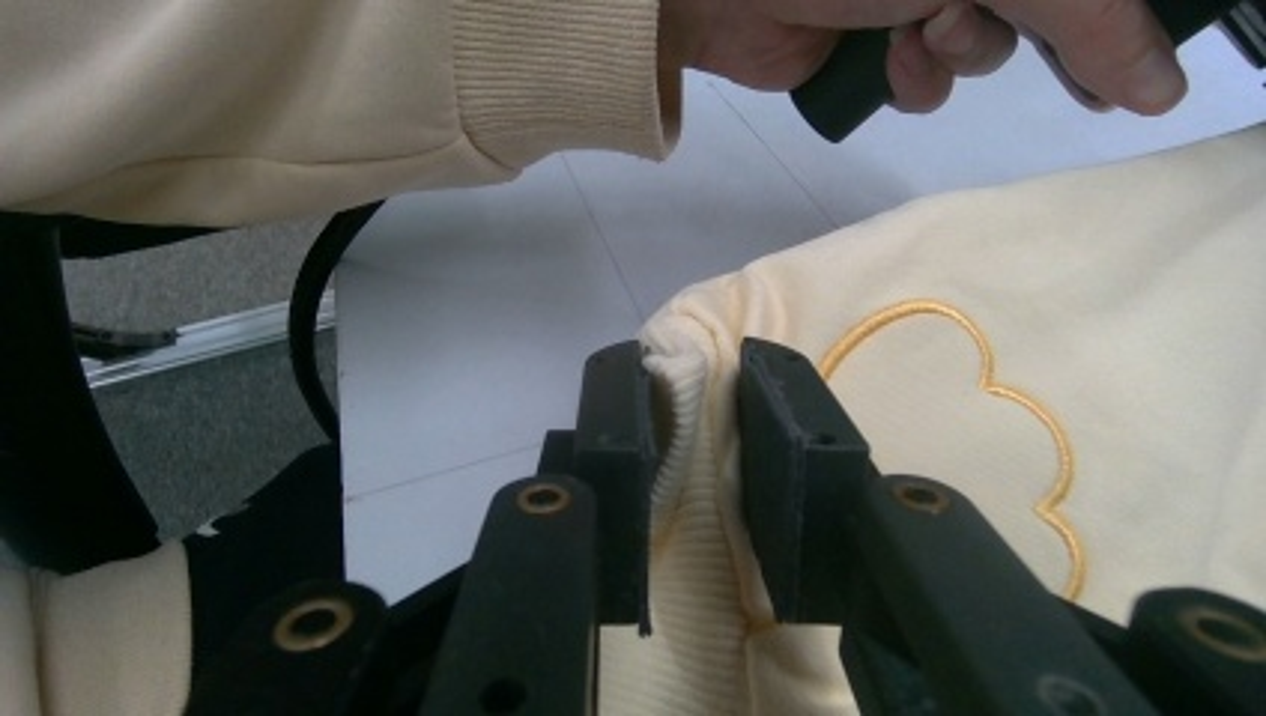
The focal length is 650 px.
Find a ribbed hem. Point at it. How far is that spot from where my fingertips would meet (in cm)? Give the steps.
Where the fingertips would meet: pixel (683, 395), depth ≈ 11.2 cm
Ribbed hem: pixel (565, 88), depth ≈ 17.3 cm
Ahead = object depth − fingertip depth = 17.3 − 11.2 = 6.1 cm
Right of the fingertips ≈ -2.6 cm
Down from the fingertips ≈ -7.8 cm
Straight-line distance = √(ahead² + right² + down²) = √(6.1² + (-2.6)² + (-7.8)²) = 10.2 cm
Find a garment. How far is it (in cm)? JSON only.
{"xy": [234, 111], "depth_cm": 17.6}
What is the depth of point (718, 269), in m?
0.254
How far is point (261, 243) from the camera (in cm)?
127.9
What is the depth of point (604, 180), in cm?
29.3
